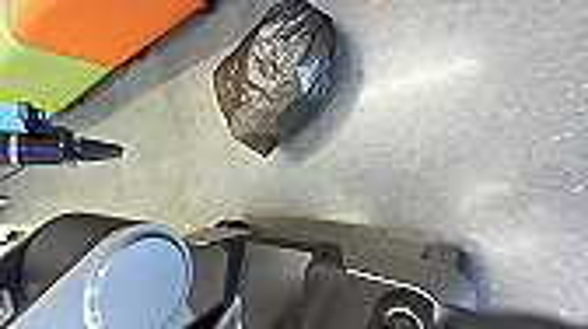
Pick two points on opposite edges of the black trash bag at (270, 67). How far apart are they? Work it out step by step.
Real span: about 24.9 cm
Opposite edges: (241, 41), (317, 109)
Span in pixels = sqrt((317 - 241)^2 + (109 - 41)^2) = 102 px
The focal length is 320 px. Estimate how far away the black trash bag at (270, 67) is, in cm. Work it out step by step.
Distance from the camera = focal length * real span / span in pixels = 320 * 24.9 / 102 = 78.1 cm
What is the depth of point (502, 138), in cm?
62.2
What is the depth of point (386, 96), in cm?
75.1
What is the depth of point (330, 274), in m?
0.52
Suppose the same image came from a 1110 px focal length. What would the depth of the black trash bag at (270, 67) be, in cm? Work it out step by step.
Distance from the camera = focal length * real span / span in pixels = 1110 * 24.9 / 102 = 271.0 cm
